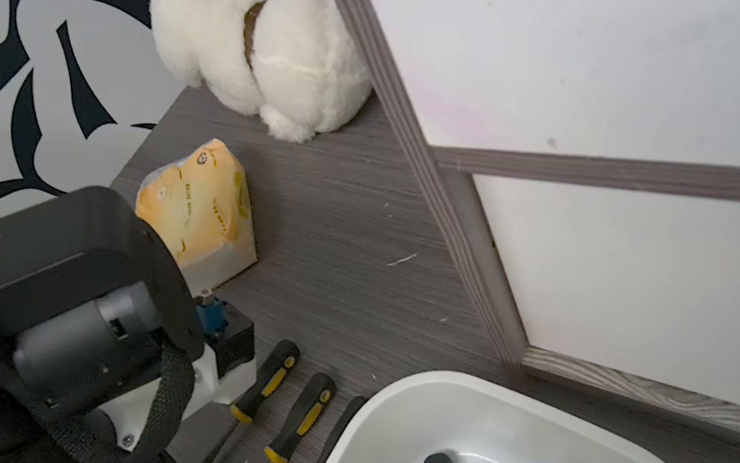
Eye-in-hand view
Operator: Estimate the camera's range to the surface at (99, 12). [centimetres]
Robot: 67.9 cm, roughly.
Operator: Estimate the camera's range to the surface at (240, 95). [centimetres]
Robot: 52.9 cm, roughly.
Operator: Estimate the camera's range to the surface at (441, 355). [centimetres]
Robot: 33.0 cm, roughly.
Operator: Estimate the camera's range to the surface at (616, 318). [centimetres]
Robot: 21.7 cm, roughly.
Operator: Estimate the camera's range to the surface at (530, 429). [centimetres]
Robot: 22.7 cm, roughly.
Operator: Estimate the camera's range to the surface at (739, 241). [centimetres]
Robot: 15.0 cm, roughly.
